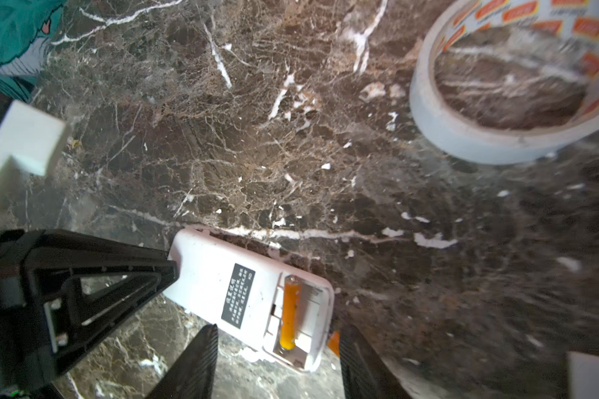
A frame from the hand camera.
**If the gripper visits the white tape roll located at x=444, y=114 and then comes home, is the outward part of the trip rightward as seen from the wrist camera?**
yes

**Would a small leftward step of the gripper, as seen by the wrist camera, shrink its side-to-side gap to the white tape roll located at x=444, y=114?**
no

